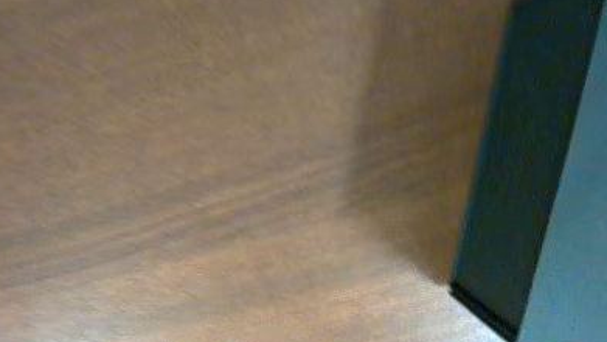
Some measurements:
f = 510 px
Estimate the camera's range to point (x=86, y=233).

30.9 centimetres

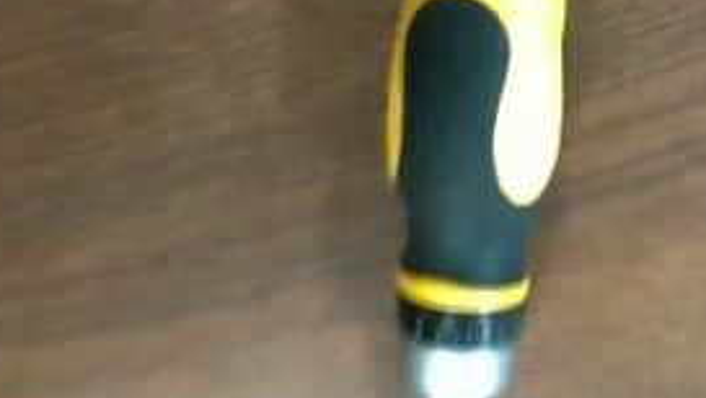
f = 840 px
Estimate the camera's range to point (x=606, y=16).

15.4 centimetres

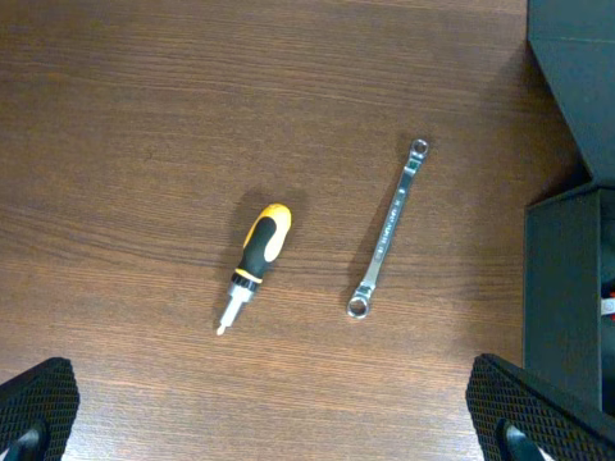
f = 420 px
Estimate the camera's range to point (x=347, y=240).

37.0 centimetres

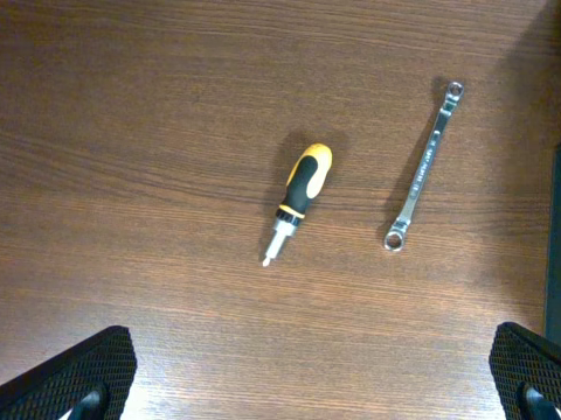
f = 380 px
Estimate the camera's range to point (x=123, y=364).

9.5 centimetres

